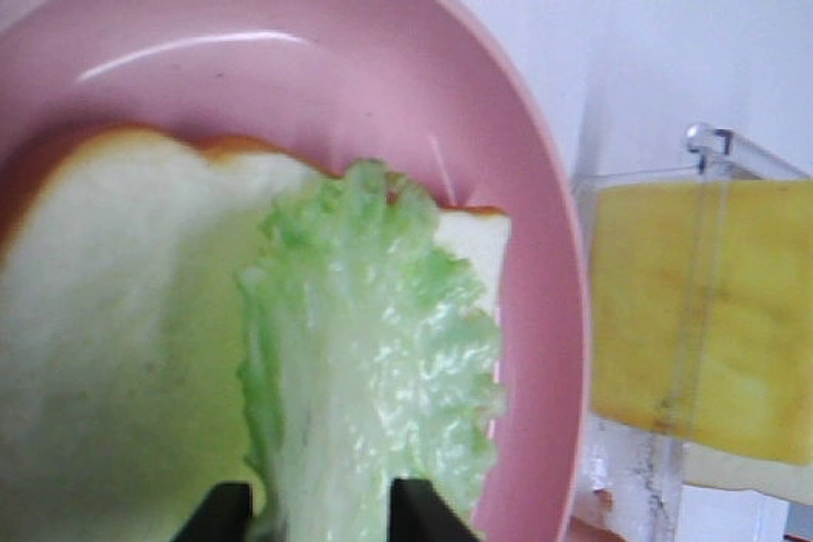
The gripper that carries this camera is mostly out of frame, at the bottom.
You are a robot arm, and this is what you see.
<question>gripper pushed 16 centimetres where it points... still short of the pink plate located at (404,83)?</question>
<answer>nope</answer>
<question>The gripper needs to line up with the pink plate; what side-to-side move does that take? Give it in centimetres.</question>
<answer>2.1 centimetres right.</answer>
